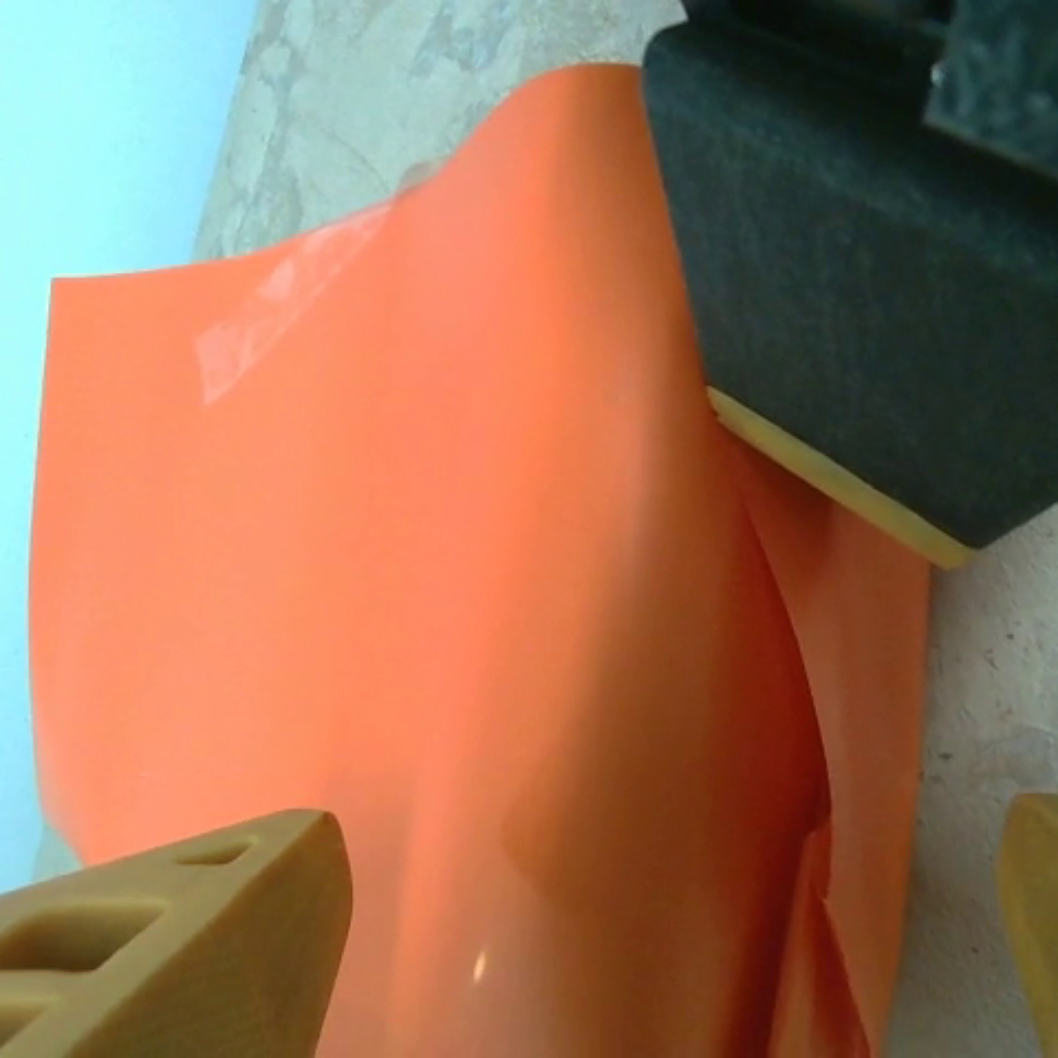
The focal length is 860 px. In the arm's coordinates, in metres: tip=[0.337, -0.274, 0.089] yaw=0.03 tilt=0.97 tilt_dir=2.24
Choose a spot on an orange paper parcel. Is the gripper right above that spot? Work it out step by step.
Orange paper parcel: at (411, 549)
Spot straight below the gripper: (779, 826)
Offset right in the picture ≈ -0.049 m
Offset up in the picture ≈ 0.039 m
Picture right, in the arm's axes = (cos(yaw), sin(yaw)) = (cos(0.03), sin(0.03)) = (1.000, 0.030)
Picture up, in the arm's axes = (-sin(yaw), cos(yaw)) = (-0.030, 1.000)
Move = offset right × picture right + offset up × picture up = -0.049 × (1.000, 0.030) + 0.039 × (-0.030, 1.000) = (-0.050, 0.038) m
Goal = tip + move = (0.337, -0.274) + (-0.050, 0.038) = (0.287, -0.236) m
Distance to move = √((-0.050)² + 0.038²) = 0.063 m
Lined up (within 0.02 m)? 0.063 ≥ 0.02, so no
